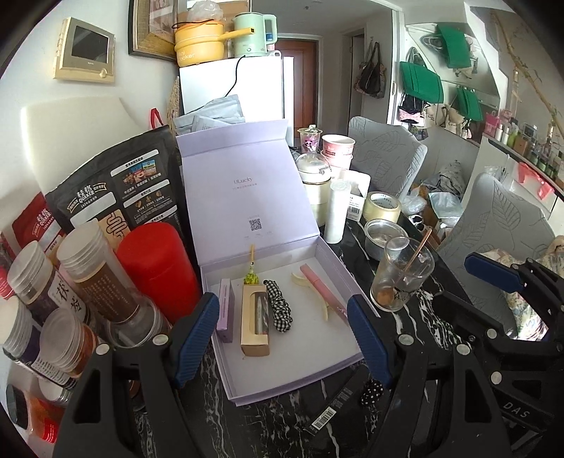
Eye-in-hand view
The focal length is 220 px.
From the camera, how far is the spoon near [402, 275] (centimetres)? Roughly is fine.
Relative to the camera, the spoon near [402, 275] sits at a depth of 26 centimetres.
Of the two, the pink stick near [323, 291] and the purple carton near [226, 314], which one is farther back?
Looking at the pink stick near [323, 291] and the purple carton near [226, 314], the one further back is the pink stick.
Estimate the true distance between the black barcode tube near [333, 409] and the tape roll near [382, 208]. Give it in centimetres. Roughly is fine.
The distance separating the black barcode tube near [333, 409] and the tape roll near [382, 208] is roughly 44 centimetres.
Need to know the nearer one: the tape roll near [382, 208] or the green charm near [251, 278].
Between the tape roll near [382, 208] and the green charm near [251, 278], the one more in the foreground is the green charm.
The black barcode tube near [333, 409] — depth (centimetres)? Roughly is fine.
The depth of the black barcode tube near [333, 409] is 20 centimetres.
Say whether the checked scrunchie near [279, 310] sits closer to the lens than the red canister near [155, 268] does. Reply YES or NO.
NO
